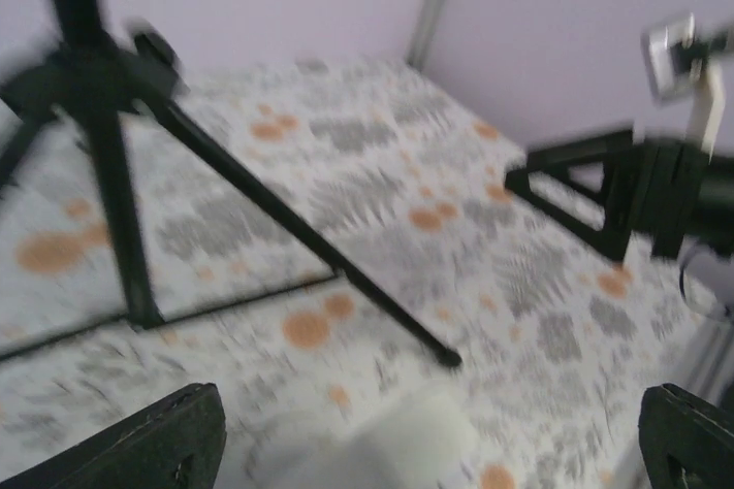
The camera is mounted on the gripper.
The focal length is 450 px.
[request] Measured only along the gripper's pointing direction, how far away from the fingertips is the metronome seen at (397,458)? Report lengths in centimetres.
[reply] ~17 centimetres
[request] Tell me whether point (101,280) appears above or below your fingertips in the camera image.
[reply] Above
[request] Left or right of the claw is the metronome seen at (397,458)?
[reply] Left
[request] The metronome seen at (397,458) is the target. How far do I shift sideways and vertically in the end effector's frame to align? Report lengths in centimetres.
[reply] 2 centimetres left, 22 centimetres down
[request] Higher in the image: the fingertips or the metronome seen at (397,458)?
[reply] The fingertips
